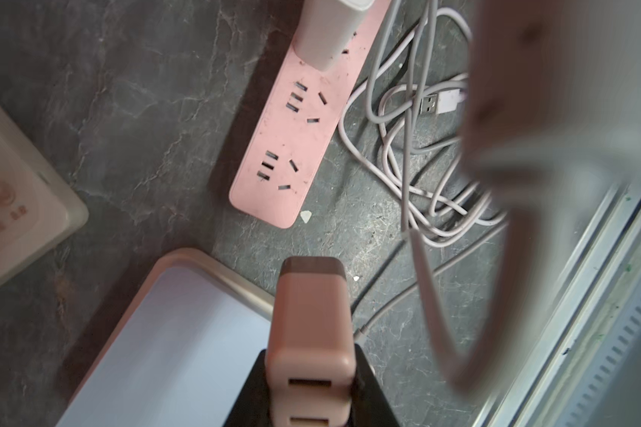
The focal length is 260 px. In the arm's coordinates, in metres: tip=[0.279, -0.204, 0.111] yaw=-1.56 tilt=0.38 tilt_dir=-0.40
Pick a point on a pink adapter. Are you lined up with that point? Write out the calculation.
Pink adapter: at (311, 335)
Where the gripper would land: (308, 359)
Error right in the image: about -0.002 m
Error up in the image: about 0.020 m
Image right, in the arm's axes = (cos(yaw), sin(yaw)) = (cos(-1.56), sin(-1.56)) = (0.011, -1.000)
Image up, in the arm's axes = (-sin(yaw), cos(yaw)) = (1.000, 0.011)
Move = error right * image right + error up * image up = -0.002 * (0.011, -1.000) + 0.020 * (1.000, 0.011) = (0.020, 0.002) m
New position = tip + move = (0.279, -0.204) + (0.020, 0.002) = (0.299, -0.202) m
Length of the move = sqrt(0.020^2 + 0.002^2) = 0.02010 m
Lined up (within 0.02 m)? 0.02010 >= 0.02, so no
